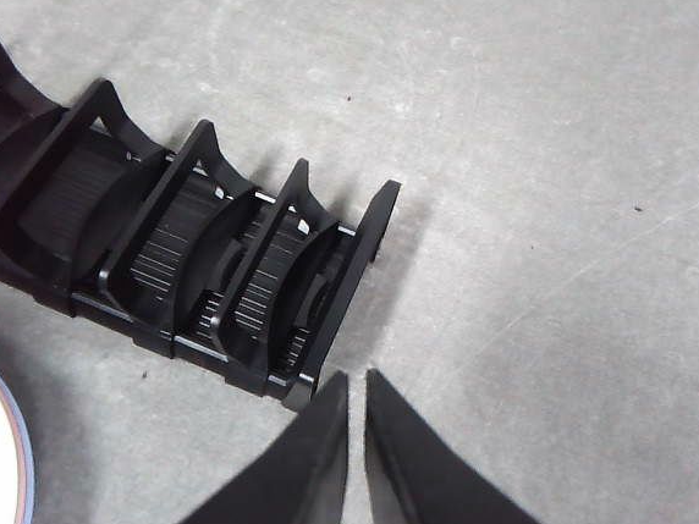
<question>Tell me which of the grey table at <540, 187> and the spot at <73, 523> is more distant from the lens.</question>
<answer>grey table at <540, 187></answer>
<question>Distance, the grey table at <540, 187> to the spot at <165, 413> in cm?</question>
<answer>29.2</answer>
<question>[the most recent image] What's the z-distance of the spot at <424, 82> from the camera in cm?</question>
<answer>43.1</answer>
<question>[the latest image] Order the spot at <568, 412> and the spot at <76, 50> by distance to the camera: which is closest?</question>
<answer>spot at <568, 412></answer>
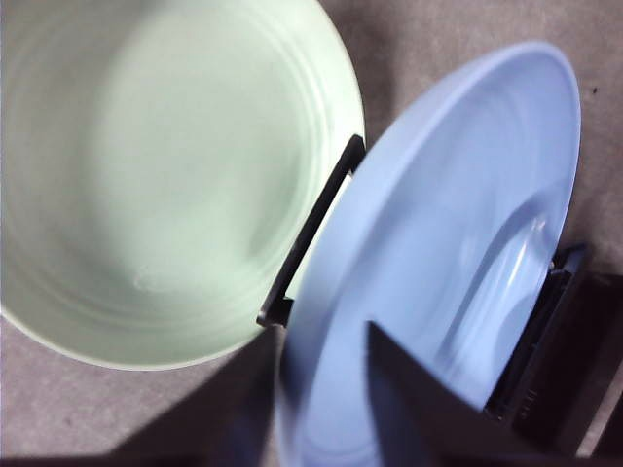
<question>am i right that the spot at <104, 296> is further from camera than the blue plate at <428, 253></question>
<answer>yes</answer>
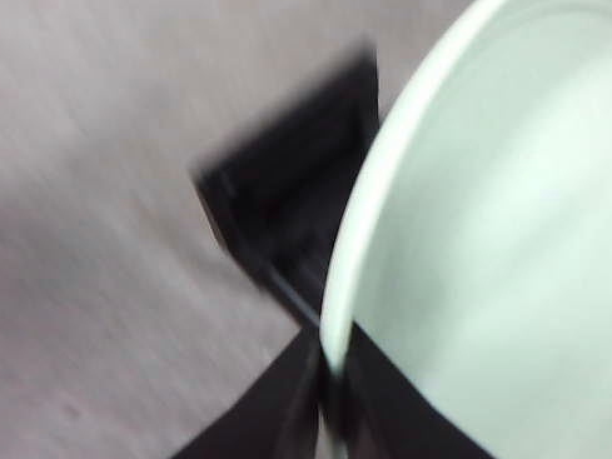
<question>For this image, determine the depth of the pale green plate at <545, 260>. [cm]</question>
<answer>17.4</answer>
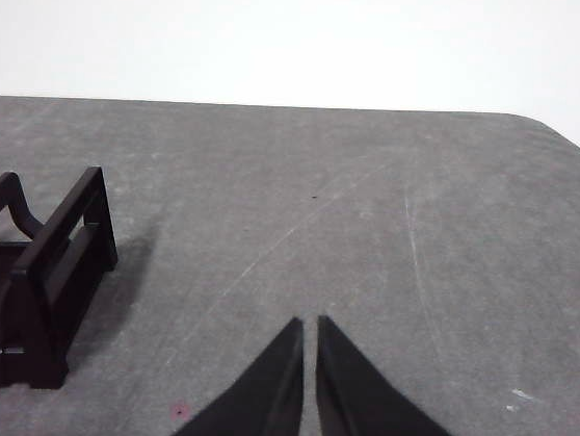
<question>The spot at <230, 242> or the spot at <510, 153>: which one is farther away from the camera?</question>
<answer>spot at <510, 153></answer>
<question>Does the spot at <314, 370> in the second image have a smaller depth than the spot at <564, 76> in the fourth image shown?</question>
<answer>yes</answer>
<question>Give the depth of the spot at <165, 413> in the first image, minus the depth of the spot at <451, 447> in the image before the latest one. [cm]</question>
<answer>23.3</answer>
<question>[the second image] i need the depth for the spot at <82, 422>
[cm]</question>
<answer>29.0</answer>
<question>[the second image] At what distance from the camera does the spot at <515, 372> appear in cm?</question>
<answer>24.7</answer>
